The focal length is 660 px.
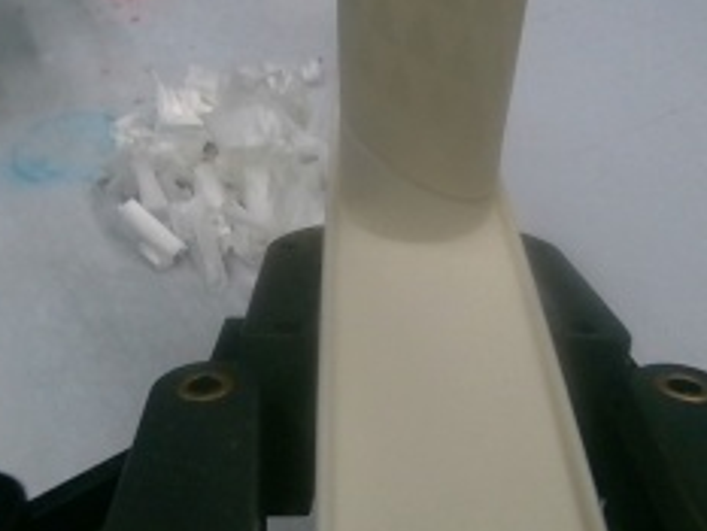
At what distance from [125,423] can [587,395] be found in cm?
14.3

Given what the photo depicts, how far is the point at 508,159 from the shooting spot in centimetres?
26.6

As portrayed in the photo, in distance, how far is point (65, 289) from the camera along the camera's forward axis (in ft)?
0.701

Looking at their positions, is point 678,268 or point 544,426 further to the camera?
point 678,268

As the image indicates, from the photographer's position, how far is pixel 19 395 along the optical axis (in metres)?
0.189

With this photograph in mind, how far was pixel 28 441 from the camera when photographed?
18.0 centimetres

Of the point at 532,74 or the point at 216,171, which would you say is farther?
the point at 532,74

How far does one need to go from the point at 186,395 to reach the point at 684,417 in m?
0.052

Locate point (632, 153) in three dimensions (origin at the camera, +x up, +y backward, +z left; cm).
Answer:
(4.6, -27.1, -11.5)

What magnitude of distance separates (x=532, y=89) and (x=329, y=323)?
0.247 m

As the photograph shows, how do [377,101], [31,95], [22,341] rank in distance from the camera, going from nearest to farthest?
[377,101] → [22,341] → [31,95]

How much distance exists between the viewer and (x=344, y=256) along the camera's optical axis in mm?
91

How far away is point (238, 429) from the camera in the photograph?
66mm

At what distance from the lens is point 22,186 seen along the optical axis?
24.4 centimetres

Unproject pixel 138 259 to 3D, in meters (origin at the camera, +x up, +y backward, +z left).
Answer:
(0.002, -0.223, 0.073)

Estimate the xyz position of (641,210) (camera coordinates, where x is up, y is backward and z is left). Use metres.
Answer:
(0.021, -0.249, -0.109)

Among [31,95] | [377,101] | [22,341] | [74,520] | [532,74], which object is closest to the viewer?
[74,520]

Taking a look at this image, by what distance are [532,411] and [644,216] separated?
0.198 m

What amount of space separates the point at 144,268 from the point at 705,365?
183mm

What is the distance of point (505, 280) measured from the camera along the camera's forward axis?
88 mm

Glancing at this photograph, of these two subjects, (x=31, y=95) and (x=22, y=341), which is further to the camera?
(x=31, y=95)

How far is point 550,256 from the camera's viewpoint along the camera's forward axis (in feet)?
0.318
